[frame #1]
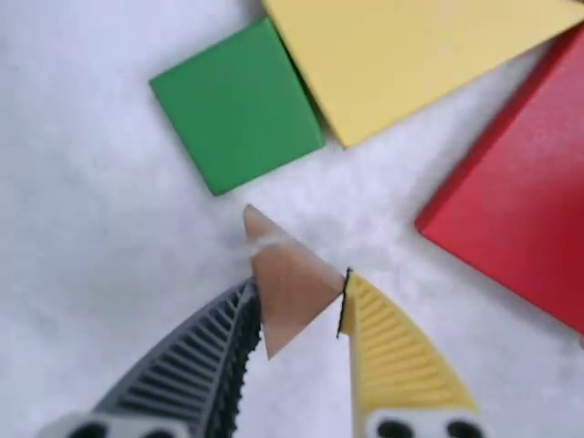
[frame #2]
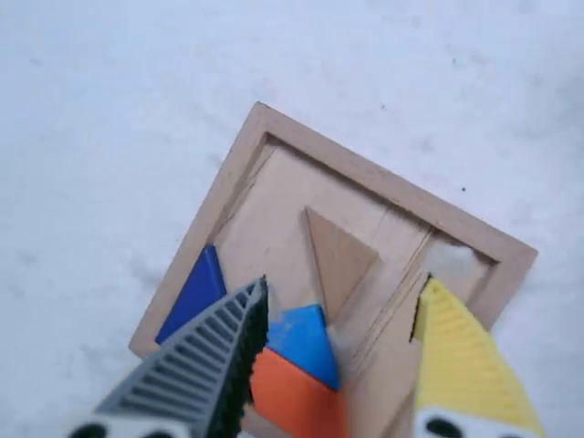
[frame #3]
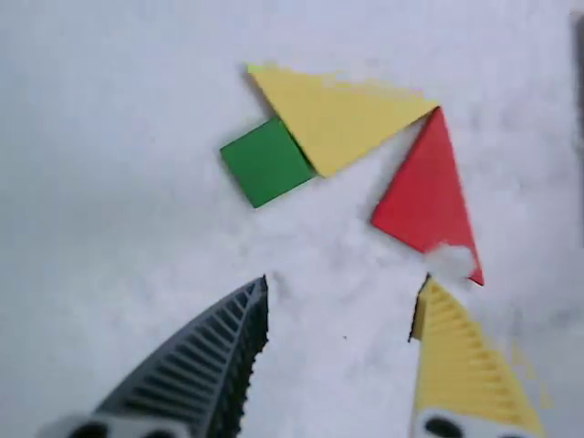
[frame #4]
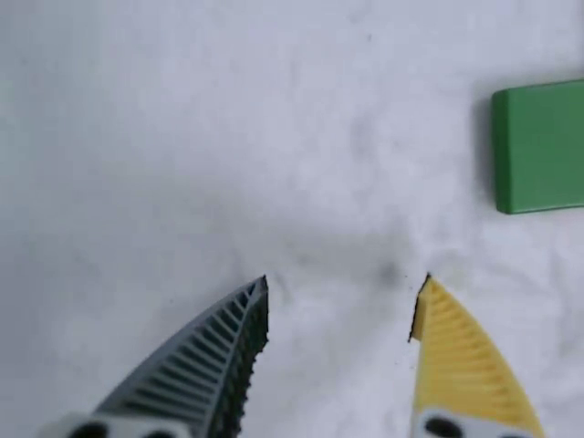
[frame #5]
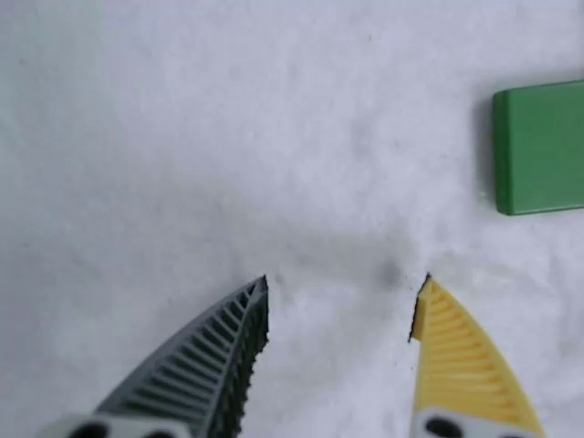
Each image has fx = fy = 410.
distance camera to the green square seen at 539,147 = 11.5 cm.
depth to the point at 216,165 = 12.9 cm.
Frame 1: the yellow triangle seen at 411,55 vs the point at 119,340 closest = The yellow triangle seen at 411,55.
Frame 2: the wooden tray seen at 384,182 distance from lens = 16.4 cm.
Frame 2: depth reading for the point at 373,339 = 16.6 cm.
